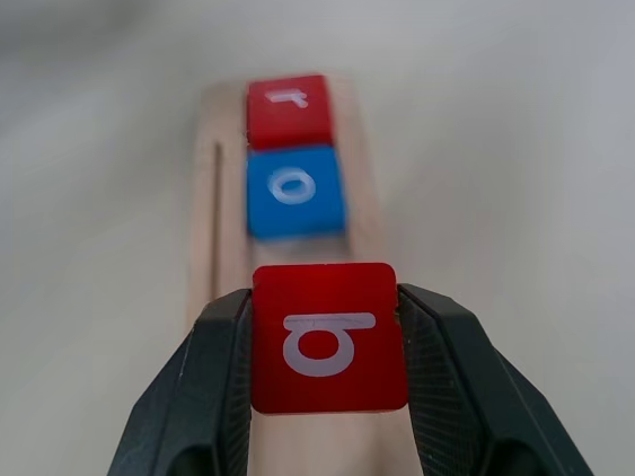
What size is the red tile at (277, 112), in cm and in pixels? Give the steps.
True span ≈ 2.9 cm
Opposite edges: (247, 115), (329, 109)
Span in the image = √((329 − 247)² + (115 − 109)²) = 82 px
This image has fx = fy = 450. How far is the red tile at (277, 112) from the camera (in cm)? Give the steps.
Depth = focal length × true span / span in the image = 450 × 2.9 / 82 = 15.9 cm
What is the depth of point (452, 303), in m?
0.086
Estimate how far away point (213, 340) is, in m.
0.072
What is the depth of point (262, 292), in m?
0.099
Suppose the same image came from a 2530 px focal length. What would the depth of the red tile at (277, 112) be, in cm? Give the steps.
Depth = focal length × true span / span in the image = 2530 × 2.9 / 82 = 89.5 cm
